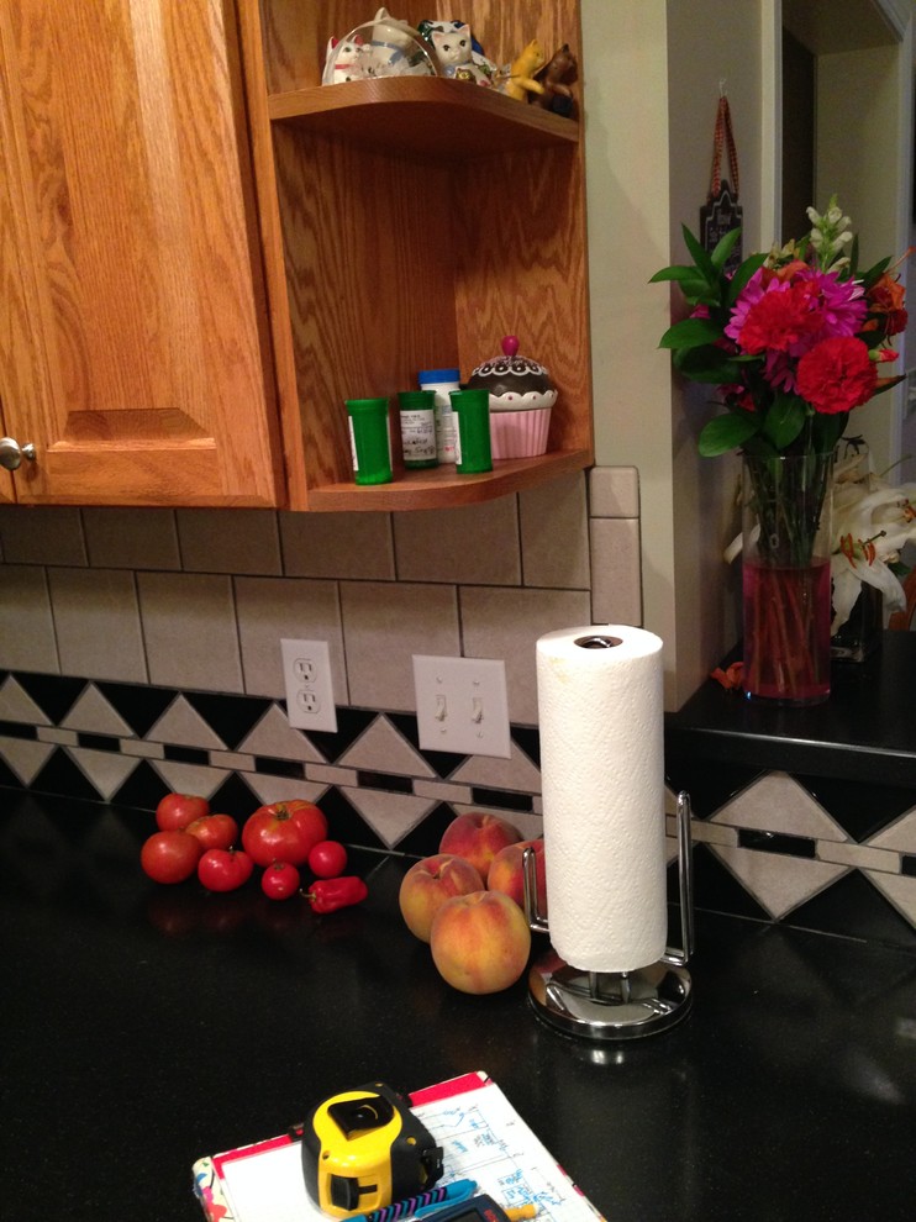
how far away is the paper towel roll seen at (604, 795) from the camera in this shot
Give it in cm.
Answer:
Close to 132.3 cm.
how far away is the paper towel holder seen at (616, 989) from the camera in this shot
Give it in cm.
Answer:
Close to 140.9 cm.
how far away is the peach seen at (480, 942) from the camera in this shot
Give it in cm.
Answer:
Close to 140.4 cm.
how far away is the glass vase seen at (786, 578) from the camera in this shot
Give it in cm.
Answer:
Close to 146.3 cm.
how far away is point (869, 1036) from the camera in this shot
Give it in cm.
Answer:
Close to 135.5 cm.
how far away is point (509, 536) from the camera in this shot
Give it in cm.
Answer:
Close to 153.4 cm.
